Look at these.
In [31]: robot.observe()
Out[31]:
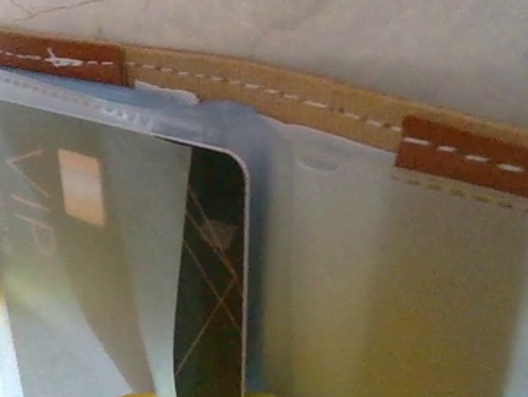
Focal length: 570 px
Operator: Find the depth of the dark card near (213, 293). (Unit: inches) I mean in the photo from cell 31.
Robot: Roughly 3.4in from the viewpoint.
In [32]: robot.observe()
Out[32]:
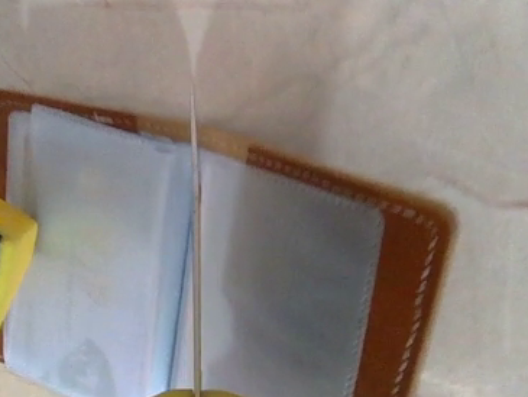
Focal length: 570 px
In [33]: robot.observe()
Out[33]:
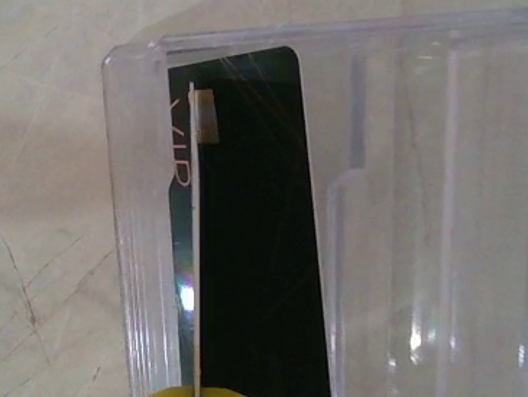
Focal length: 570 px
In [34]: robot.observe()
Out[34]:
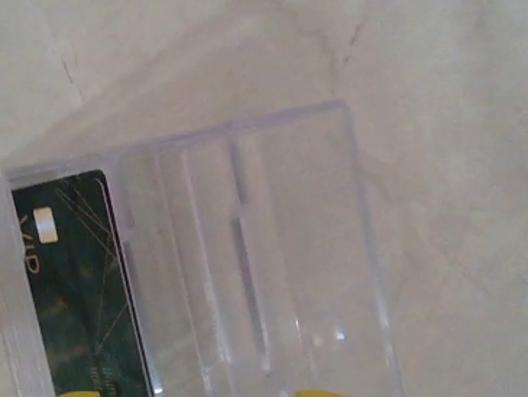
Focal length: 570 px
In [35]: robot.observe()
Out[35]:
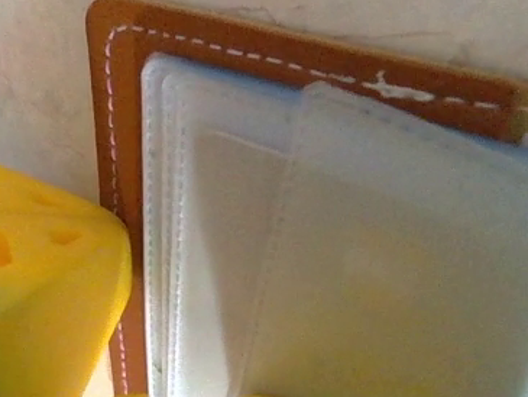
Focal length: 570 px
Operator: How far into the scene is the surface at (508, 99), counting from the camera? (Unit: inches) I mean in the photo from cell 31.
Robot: It's about 2.6in away.
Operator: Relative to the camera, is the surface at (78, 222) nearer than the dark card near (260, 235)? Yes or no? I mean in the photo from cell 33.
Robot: no
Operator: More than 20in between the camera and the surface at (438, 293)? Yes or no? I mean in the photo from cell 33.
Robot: no
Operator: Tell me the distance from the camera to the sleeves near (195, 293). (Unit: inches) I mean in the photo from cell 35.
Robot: Depth: 3.8in.
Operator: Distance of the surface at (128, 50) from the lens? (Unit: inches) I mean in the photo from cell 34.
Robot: The camera is 8.2in from the surface at (128, 50).
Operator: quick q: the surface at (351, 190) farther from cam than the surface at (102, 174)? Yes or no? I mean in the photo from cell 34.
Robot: yes
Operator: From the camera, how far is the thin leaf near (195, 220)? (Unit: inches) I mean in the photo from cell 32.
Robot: 6.5in from the camera.
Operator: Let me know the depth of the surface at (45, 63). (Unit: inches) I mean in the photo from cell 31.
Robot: 3.5in, roughly.
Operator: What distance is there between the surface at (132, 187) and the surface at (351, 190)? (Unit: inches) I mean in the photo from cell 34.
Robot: Approximately 3.5in.
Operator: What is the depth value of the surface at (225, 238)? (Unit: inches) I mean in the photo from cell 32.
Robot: Around 6.7in.
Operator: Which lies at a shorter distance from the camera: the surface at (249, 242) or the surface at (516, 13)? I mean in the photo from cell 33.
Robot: Going with the surface at (249, 242).
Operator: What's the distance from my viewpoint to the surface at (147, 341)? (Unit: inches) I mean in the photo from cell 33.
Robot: Estimated at 6.1in.
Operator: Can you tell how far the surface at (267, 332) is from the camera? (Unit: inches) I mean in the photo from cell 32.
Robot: Roughly 6.8in from the viewpoint.
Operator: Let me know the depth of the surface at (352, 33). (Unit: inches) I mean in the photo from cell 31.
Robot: Maybe 2.7in.
